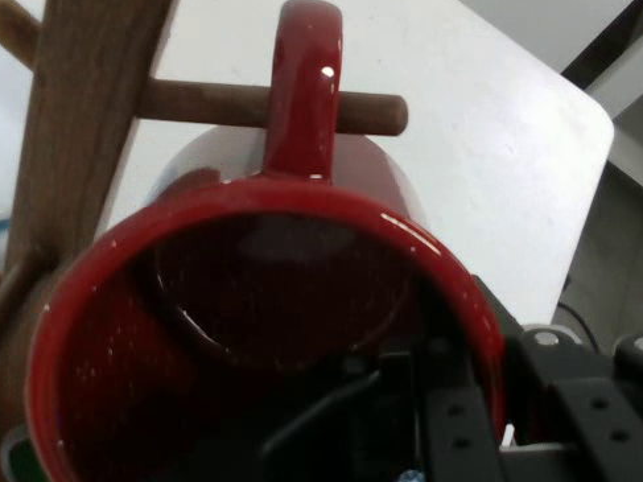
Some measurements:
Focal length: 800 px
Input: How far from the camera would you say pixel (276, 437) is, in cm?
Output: Looks like 12.3 centimeters.
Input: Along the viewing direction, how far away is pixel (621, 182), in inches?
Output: 66.1 inches, roughly.
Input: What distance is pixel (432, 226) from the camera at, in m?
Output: Looks like 0.551 meters.
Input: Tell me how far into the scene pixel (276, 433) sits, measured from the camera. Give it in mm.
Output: It's roughly 124 millimeters from the lens.
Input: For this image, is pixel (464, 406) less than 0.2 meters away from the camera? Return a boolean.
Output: True
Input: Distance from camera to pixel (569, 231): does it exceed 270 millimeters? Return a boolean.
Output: True
